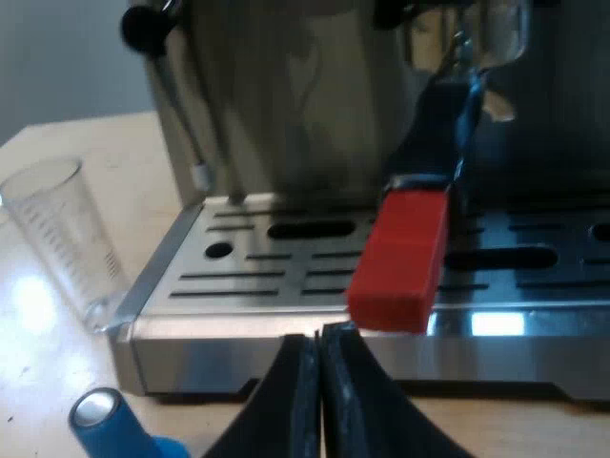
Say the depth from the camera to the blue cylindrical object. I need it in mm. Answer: 254
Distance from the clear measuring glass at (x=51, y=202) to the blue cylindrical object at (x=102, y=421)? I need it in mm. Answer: 154
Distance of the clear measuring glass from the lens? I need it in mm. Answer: 351
